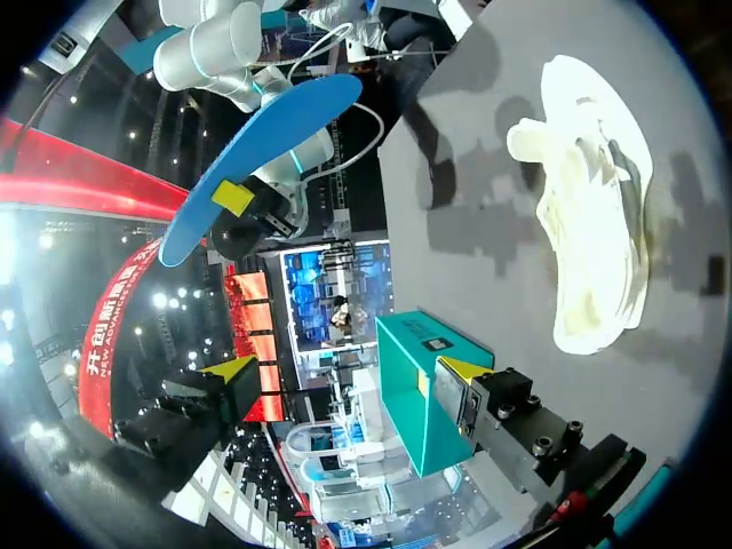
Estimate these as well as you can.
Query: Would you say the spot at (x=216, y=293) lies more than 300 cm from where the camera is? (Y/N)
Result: Y
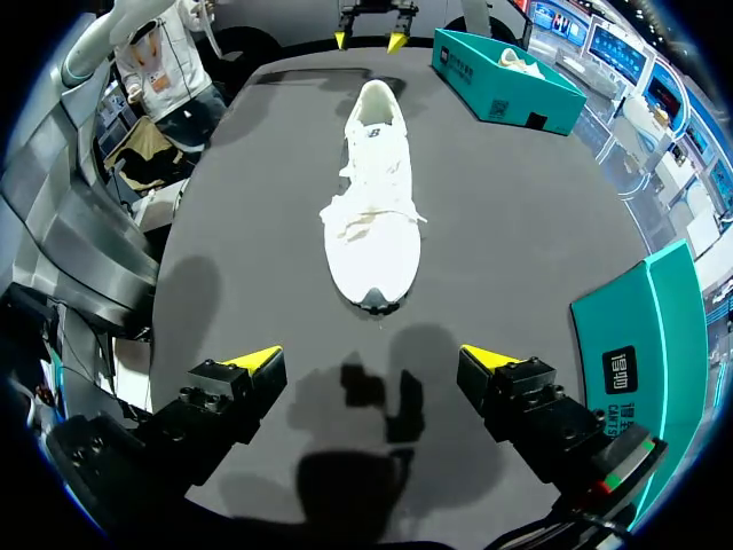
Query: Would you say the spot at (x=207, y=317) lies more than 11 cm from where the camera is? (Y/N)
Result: Y
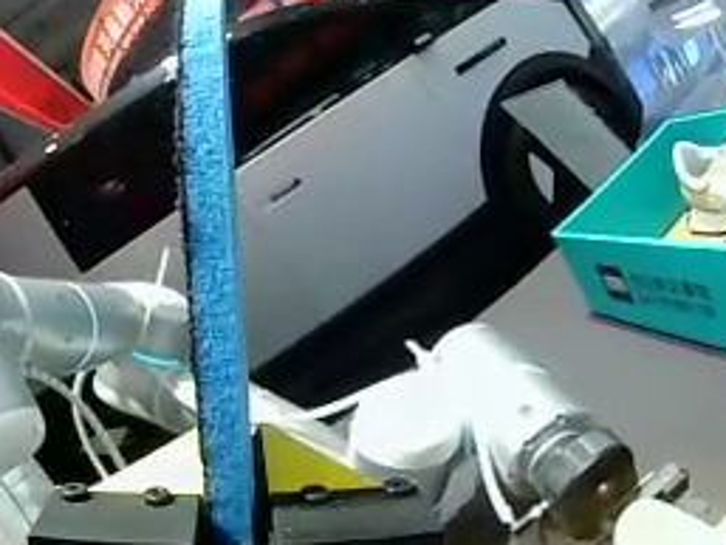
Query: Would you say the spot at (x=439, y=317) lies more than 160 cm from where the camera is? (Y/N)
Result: Y
